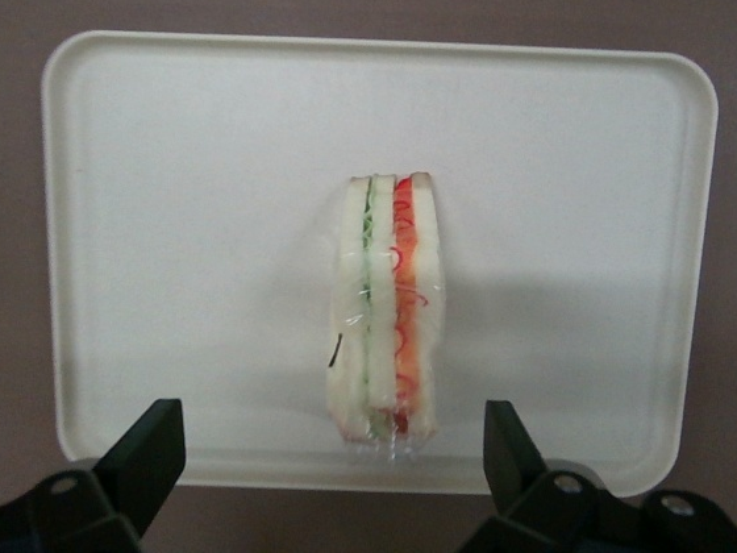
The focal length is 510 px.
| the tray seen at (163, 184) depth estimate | 11.6 inches |
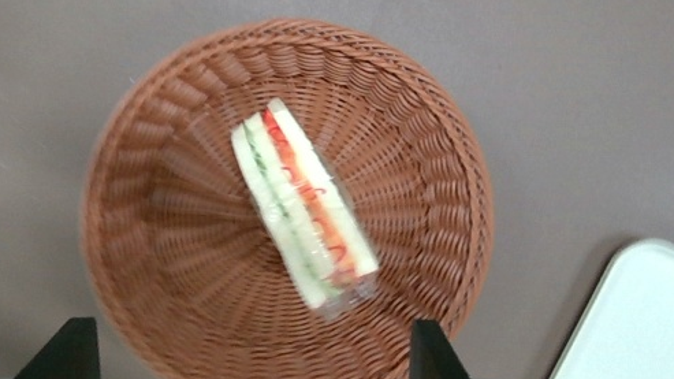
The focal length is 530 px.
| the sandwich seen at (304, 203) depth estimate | 13.0 inches |
